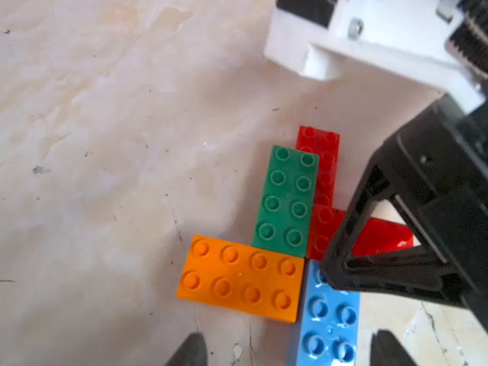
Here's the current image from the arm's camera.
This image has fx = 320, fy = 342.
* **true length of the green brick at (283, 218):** 6.0 cm.
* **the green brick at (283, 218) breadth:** 2.9 cm.
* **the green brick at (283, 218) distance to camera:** 18.6 cm.
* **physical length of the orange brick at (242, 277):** 6.3 cm.
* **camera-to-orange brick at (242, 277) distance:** 17.1 cm.
